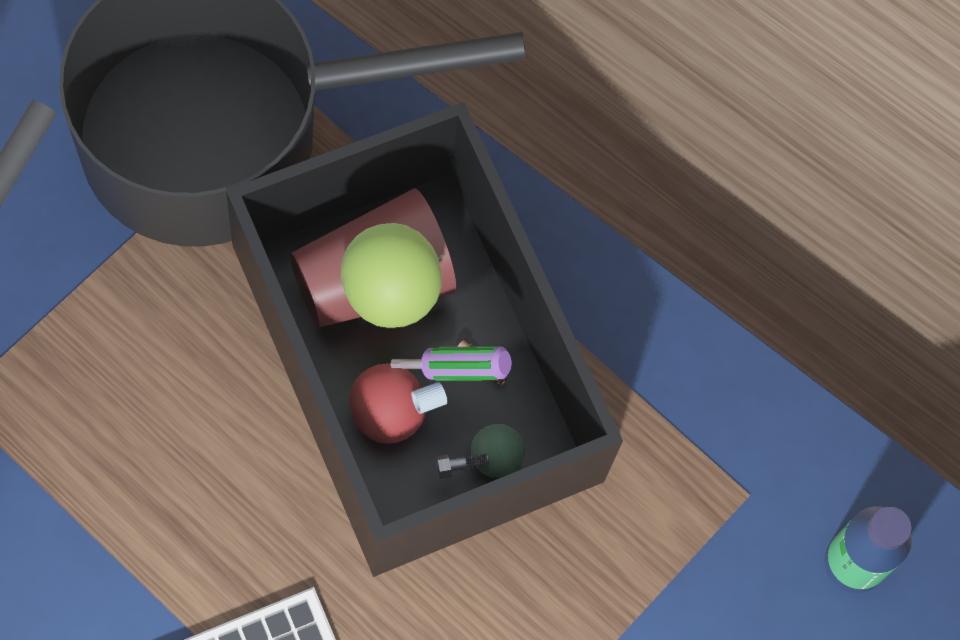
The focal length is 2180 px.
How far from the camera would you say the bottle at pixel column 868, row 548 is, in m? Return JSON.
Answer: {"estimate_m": 1.64}
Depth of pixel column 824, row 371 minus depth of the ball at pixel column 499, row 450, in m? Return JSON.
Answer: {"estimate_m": 0.42}
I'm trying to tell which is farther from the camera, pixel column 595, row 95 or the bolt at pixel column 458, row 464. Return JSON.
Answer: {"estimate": "pixel column 595, row 95"}
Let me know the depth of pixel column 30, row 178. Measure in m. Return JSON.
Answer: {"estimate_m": 1.80}
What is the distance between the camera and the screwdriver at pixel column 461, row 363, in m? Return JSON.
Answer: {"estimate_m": 1.65}
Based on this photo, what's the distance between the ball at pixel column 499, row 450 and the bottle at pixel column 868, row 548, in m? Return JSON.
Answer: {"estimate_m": 0.29}
